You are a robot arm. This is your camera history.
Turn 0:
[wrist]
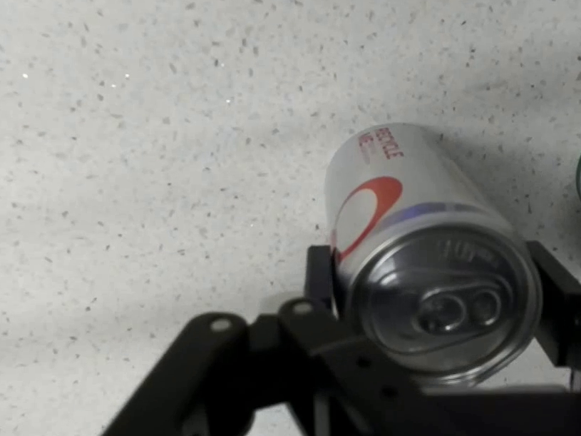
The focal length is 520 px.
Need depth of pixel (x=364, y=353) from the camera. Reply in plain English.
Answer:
Seen from the camera, pixel (x=364, y=353) lies at a depth of 0.095 m.
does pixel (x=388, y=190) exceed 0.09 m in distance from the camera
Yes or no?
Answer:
yes
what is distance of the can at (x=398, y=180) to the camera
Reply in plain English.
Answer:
By my estimate, the can at (x=398, y=180) is 0.163 m from the camera.
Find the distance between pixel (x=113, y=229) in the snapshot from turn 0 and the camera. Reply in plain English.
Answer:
The depth at pixel (x=113, y=229) in the snapshot from turn 0 is 0.246 m.
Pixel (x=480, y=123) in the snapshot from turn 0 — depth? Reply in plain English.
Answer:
Pixel (x=480, y=123) in the snapshot from turn 0 appears at a camera distance of 0.221 m.
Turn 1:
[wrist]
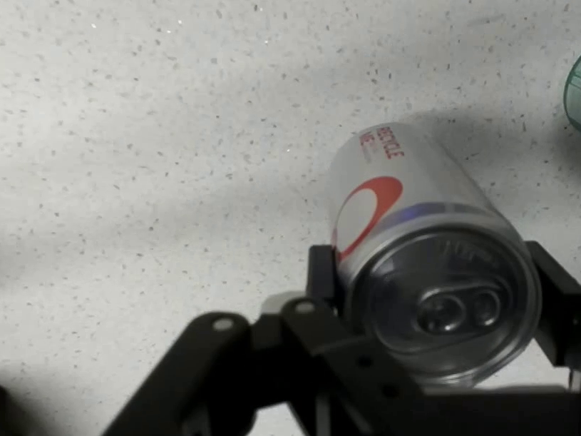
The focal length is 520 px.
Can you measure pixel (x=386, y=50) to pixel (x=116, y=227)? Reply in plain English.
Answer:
The straight-line distance between pixel (x=386, y=50) and pixel (x=116, y=227) is 0.180 m.
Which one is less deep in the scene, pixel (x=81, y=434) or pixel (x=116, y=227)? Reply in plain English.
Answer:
In this photo, of pixel (x=81, y=434) and pixel (x=116, y=227), the one closer to the camera is pixel (x=116, y=227).
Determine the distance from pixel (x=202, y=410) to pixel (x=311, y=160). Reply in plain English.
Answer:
The actual distance between pixel (x=202, y=410) and pixel (x=311, y=160) is close to 0.201 m.
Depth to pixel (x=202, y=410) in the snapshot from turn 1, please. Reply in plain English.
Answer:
Pixel (x=202, y=410) in the snapshot from turn 1 is at a depth of 0.100 m.
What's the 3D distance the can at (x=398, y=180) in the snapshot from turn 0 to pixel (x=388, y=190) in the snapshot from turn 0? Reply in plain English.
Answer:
The straight-line distance between the can at (x=398, y=180) in the snapshot from turn 0 and pixel (x=388, y=190) in the snapshot from turn 0 is 0.007 m.
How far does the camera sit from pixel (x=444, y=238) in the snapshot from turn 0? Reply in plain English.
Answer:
The camera sees pixel (x=444, y=238) in the snapshot from turn 0 at a depth of 0.136 m.
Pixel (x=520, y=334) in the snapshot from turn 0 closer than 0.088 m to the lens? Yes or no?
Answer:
no
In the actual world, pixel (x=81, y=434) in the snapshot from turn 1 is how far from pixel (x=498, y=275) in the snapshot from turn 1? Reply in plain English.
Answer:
The direct distance between pixel (x=81, y=434) in the snapshot from turn 1 and pixel (x=498, y=275) in the snapshot from turn 1 works out to 0.357 m.
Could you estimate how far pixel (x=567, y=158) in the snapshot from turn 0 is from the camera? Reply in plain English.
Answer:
Along the camera's viewing axis, pixel (x=567, y=158) in the snapshot from turn 0 is 0.226 m out.
